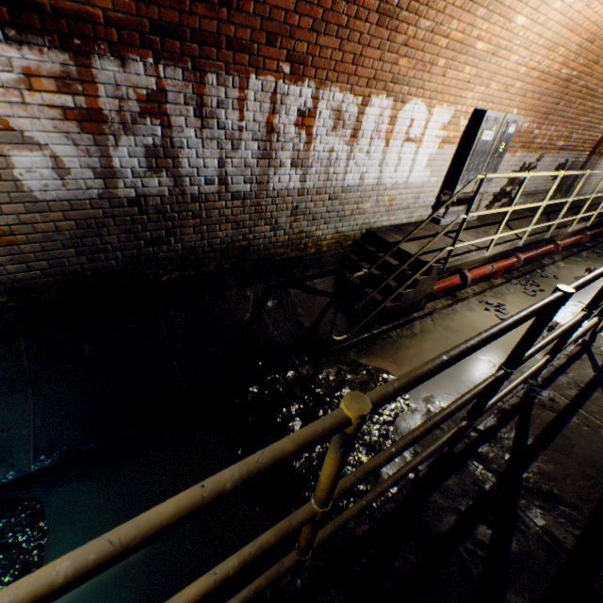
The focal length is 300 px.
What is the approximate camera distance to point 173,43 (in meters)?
2.52

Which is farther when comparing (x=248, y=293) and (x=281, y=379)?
(x=248, y=293)

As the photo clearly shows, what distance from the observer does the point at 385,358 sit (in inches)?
161

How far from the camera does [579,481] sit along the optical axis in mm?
1930

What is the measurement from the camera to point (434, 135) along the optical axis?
191 inches

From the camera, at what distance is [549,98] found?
5914 millimetres

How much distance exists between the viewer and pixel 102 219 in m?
2.98

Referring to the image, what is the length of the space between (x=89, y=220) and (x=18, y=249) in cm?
64

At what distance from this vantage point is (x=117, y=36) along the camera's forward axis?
232 cm

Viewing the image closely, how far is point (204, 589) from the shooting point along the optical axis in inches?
30.8

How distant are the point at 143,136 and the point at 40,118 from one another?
0.73 meters

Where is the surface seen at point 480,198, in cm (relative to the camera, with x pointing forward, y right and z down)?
(624, 372, -214)

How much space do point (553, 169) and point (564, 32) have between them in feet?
14.4

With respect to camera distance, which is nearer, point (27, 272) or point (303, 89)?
point (27, 272)

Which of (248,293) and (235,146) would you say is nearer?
(235,146)

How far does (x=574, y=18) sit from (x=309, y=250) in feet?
16.4

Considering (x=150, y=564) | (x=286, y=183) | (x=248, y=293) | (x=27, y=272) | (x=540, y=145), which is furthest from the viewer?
(x=540, y=145)

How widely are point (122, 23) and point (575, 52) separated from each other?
6.90 meters

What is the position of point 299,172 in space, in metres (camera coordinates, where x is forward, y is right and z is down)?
(3.90, -0.03, -1.66)

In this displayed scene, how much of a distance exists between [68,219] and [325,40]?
3.11m

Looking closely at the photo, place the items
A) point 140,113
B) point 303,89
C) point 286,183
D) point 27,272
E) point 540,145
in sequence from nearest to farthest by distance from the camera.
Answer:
point 140,113 → point 27,272 → point 303,89 → point 286,183 → point 540,145

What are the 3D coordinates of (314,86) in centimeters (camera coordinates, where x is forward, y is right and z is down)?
(336, 14, -240)

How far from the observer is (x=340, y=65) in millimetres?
3363
